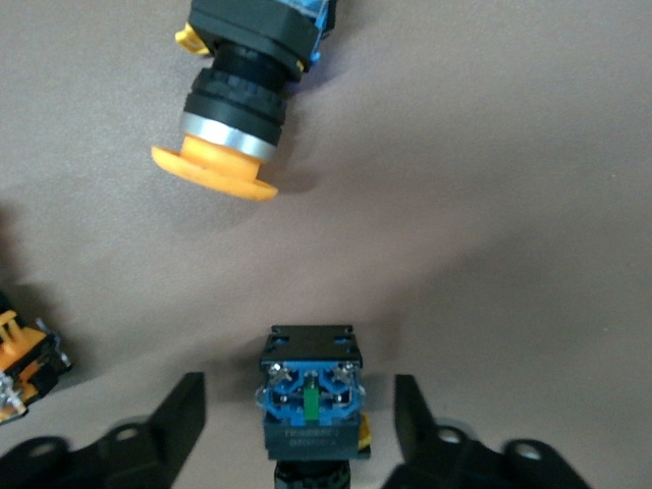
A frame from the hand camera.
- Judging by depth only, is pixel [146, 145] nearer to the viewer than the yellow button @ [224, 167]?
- no
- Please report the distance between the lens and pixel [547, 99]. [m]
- 0.137 metres
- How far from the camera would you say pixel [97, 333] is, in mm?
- 155 millimetres
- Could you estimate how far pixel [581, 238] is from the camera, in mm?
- 149 millimetres
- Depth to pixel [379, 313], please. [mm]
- 154 millimetres
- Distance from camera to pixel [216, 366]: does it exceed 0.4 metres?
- no
